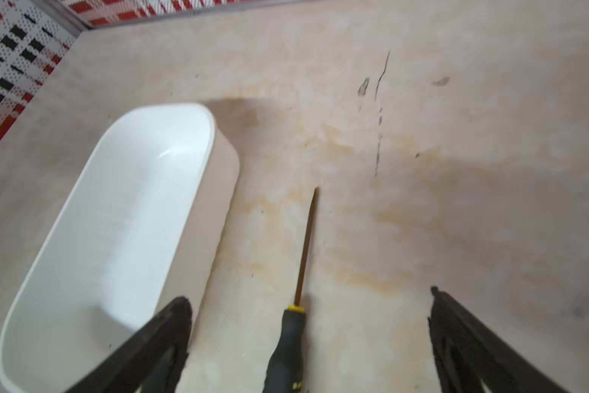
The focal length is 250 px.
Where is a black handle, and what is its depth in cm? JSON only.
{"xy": [283, 379], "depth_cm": 18.2}
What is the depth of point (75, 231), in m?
0.27
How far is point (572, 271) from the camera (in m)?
0.16
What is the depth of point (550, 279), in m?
0.17
